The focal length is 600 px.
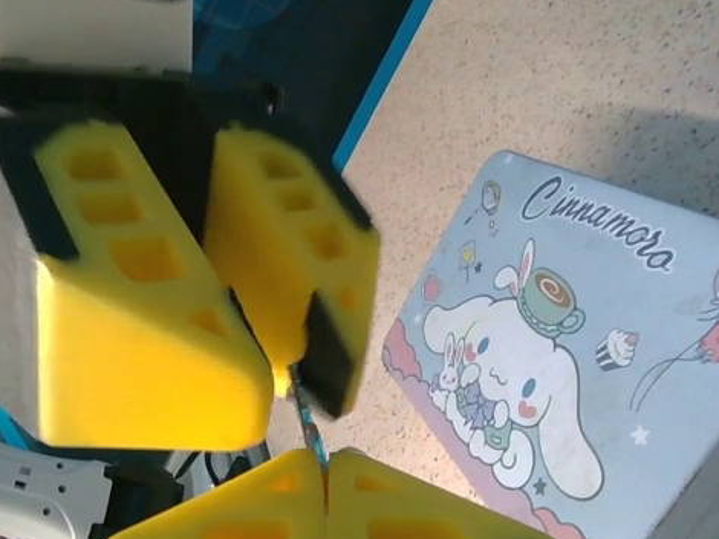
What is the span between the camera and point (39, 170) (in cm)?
9.2

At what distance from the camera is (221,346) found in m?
0.08

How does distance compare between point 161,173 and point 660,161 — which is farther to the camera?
point 660,161

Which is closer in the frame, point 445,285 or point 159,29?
point 159,29

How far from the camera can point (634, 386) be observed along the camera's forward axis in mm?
198

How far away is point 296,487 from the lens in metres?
0.08

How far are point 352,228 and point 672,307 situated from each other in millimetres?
127

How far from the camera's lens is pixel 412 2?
2.361ft

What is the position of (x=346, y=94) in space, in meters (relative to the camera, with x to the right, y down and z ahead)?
(-0.017, -0.217, 0.738)

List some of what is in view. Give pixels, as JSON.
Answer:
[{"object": "key", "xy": [308, 420]}]

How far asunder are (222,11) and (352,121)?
200 millimetres

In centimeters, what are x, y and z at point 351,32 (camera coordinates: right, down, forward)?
(-1.1, -28.3, 71.2)

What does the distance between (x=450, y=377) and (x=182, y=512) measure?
21.5 centimetres

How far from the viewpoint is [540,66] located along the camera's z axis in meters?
0.44

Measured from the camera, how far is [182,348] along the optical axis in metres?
0.08

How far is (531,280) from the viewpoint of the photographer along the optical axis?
253 mm

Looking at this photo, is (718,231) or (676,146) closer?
(718,231)

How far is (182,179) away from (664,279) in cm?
15.7
